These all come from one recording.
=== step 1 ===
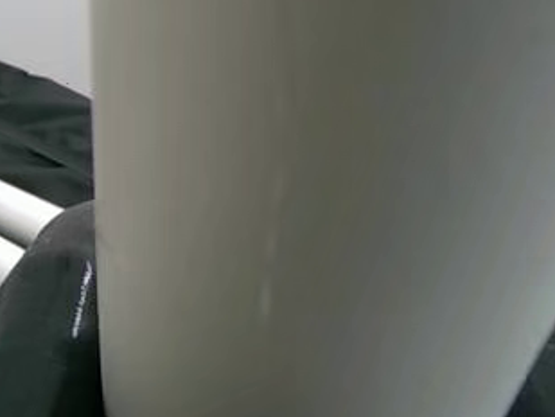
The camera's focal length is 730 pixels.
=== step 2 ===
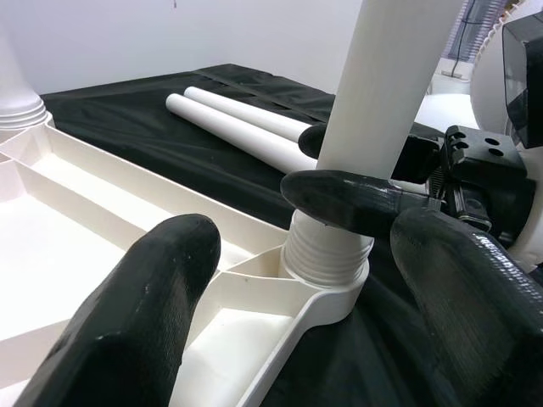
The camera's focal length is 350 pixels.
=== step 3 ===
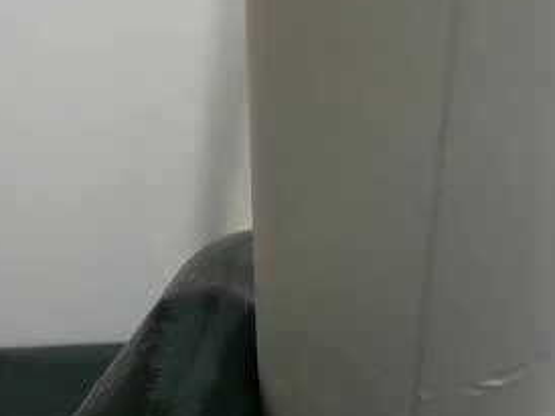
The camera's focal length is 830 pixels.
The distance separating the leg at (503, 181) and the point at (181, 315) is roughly 3.0 cm.
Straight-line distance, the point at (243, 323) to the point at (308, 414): 1.0 cm.
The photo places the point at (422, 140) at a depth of 5.3 cm.
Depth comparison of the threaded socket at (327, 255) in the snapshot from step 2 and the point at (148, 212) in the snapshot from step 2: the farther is the point at (148, 212) in the snapshot from step 2.
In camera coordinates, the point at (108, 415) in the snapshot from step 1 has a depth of 6.1 cm.
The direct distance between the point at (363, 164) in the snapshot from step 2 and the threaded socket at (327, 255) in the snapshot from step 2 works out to 5.6 cm.
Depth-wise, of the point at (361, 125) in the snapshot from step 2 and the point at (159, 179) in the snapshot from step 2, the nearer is the point at (361, 125) in the snapshot from step 2.
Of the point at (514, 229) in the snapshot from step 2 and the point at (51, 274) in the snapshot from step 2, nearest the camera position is the point at (514, 229) in the snapshot from step 2.
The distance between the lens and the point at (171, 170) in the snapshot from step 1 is 6.1 cm.
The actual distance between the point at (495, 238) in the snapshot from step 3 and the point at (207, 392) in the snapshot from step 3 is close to 2.5 cm.
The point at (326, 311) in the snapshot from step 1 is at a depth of 6.4 cm.
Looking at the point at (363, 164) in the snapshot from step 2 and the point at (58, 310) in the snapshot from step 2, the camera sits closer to the point at (363, 164) in the snapshot from step 2.
